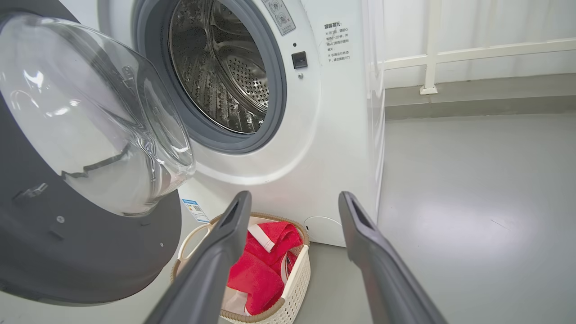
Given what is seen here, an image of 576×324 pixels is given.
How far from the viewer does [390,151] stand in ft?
2.73

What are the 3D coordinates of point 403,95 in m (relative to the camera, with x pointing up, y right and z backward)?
(0.309, 0.567, -1.028)

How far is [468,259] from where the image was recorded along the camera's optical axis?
0.45 metres

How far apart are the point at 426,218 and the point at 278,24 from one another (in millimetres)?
569

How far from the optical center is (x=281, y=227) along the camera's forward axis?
0.49 m

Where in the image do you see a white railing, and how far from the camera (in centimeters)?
[432,54], 89.7 centimeters

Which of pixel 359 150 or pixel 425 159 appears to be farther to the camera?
pixel 425 159

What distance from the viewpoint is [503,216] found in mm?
507

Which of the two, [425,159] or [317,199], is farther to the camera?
[425,159]

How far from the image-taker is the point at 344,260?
1.726 feet

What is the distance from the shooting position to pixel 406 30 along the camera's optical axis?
93.3cm

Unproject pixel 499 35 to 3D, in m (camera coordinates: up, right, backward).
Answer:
(0.507, 0.875, -0.836)

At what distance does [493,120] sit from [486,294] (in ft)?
2.38

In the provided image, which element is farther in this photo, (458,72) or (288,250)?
(458,72)

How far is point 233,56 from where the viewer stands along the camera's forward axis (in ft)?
2.31

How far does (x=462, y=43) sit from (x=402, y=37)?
24.9cm

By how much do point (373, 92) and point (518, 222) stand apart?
19.75 inches

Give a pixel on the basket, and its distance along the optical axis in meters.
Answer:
[296, 279], 0.392 meters

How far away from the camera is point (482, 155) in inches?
27.05
